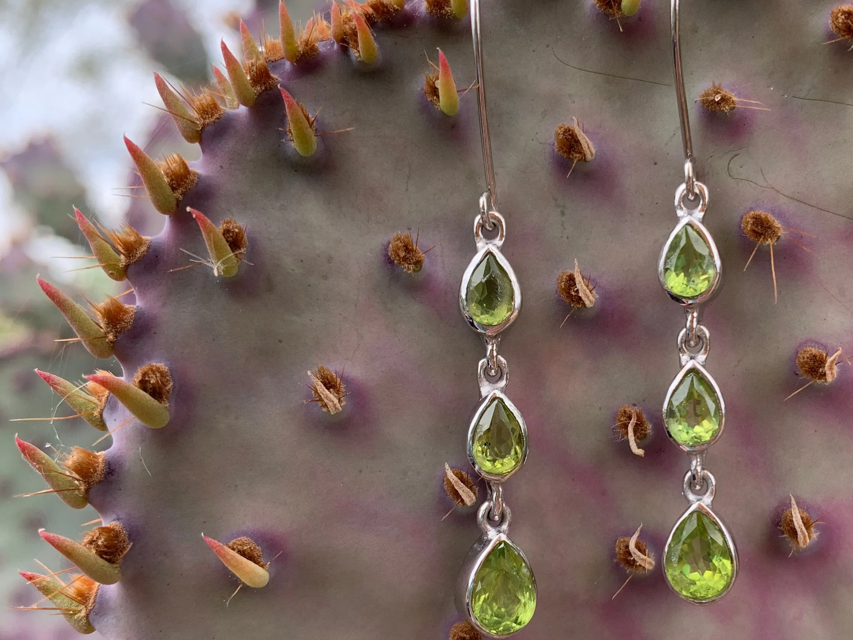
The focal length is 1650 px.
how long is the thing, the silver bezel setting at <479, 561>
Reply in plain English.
My estimate is 1.1 cm.
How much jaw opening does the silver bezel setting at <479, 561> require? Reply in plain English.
0.6 cm wide.
